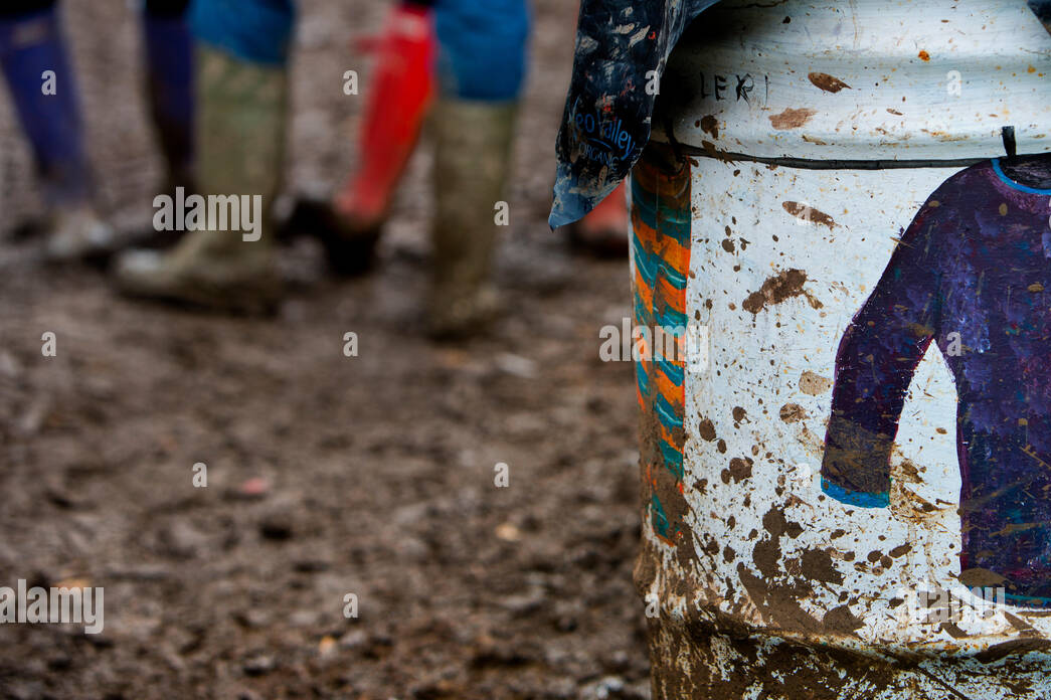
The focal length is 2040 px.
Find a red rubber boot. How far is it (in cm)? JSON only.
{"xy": [378, 143], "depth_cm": 274.1}
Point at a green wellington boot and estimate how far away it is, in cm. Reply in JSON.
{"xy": [223, 197], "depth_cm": 253.9}
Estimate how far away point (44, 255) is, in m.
2.78
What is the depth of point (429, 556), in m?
2.07
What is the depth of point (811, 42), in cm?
143.8
